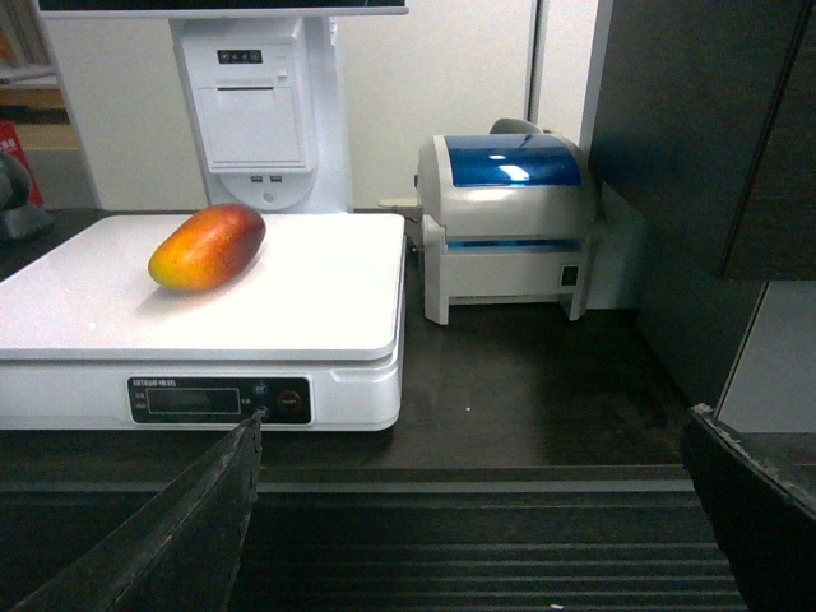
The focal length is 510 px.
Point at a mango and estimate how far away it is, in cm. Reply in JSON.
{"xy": [205, 246], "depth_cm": 40.9}
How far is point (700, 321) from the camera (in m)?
0.407
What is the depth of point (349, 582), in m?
0.427
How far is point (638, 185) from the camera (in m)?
0.377
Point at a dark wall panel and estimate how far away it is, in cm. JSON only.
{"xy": [714, 152], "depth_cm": 27.4}
